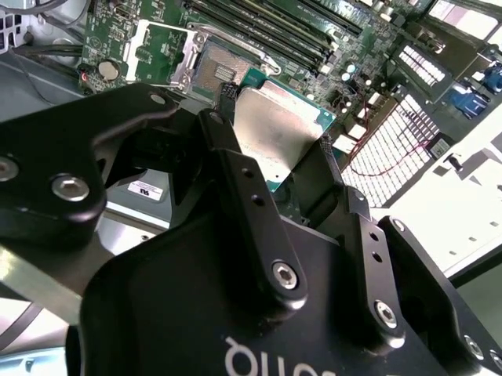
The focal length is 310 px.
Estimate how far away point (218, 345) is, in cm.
5.8
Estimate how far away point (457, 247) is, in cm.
51.3
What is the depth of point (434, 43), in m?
0.243
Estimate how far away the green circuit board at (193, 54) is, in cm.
31.9
